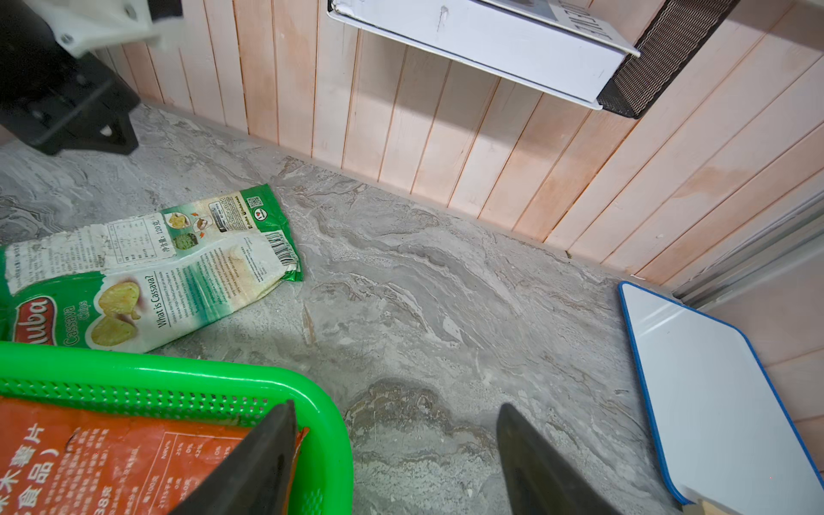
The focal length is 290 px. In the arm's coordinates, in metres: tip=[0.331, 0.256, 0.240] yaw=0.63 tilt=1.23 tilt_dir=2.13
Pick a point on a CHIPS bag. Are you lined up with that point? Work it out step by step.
CHIPS bag: pixel (121, 285)
Going straight down, the gripper lands at: (350, 499)
Gap right in the image ≈ -0.274 m
Gap up in the image ≈ 0.165 m
Image right, in the arm's axes = (cos(yaw), sin(yaw)) = (cos(0.63), sin(0.63)) = (0.808, 0.589)
Image up, in the arm's axes = (-sin(yaw), cos(yaw)) = (-0.589, 0.808)
Move = gap right × image right + gap up × image up = -0.274 × (0.808, 0.589) + 0.165 × (-0.589, 0.808) = (-0.319, -0.028) m
Goal = tip + move = (0.331, 0.256) + (-0.319, -0.028) = (0.012, 0.228) m
Length of the move = √((-0.319)² + (-0.028)²) = 0.320 m
Lined up (within 0.02 m)? 0.320 ≥ 0.02, so no
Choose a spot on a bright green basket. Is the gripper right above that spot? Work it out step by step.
Bright green basket: pixel (141, 385)
Going straight down, the gripper lands at: (350, 499)
Gap right in the image ≈ -0.159 m
Gap up in the image ≈ 0.047 m
Image right, in the arm's axes = (cos(yaw), sin(yaw)) = (cos(0.63), sin(0.63)) = (0.808, 0.589)
Image up, in the arm's axes = (-sin(yaw), cos(yaw)) = (-0.589, 0.808)
Move = gap right × image right + gap up × image up = -0.159 × (0.808, 0.589) + 0.047 × (-0.589, 0.808) = (-0.156, -0.056) m
Goal = tip + move = (0.331, 0.256) + (-0.156, -0.056) = (0.175, 0.200) m
Length of the move = √((-0.156)² + (-0.056)²) = 0.166 m
Lined up (within 0.02 m)? 0.166 ≥ 0.02, so no
